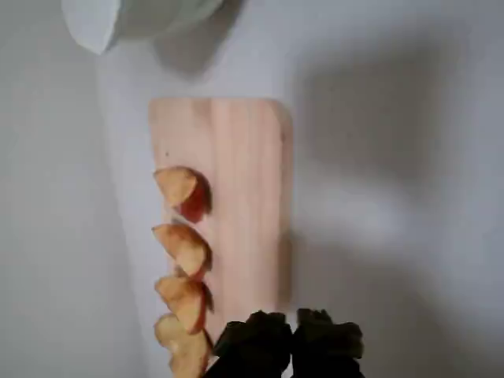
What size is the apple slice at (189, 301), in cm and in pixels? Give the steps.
True size ≈ 3.7 cm
Edge pixels: (171, 276), (204, 322)
Size in pixels = sqrt((204 - 171)^2 + (322 - 276)^2) = 57 px
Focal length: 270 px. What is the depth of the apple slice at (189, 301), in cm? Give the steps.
Distance from the camera = focal length * true size / size in pixels = 270 * 3.7 / 57 = 17.5 cm
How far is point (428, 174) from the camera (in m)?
0.073
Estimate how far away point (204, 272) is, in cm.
15.7
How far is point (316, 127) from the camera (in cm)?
9.4
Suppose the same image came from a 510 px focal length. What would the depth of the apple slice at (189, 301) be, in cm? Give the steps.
Distance from the camera = focal length * true size / size in pixels = 510 * 3.7 / 57 = 33.1 cm
